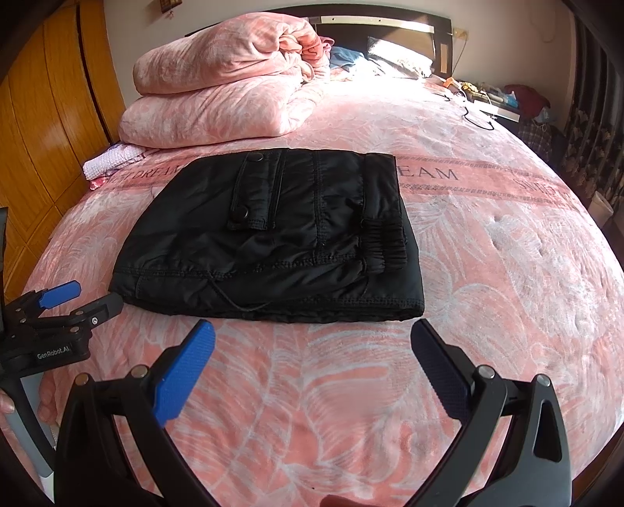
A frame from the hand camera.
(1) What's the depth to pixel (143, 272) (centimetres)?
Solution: 18.9 cm.
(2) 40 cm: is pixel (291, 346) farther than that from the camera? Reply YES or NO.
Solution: NO.
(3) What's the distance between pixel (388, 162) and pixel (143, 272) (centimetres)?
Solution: 27.9 cm.
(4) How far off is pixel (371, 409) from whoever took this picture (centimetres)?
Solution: 17.0 cm.
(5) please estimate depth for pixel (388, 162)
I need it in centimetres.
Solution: 23.8 cm.
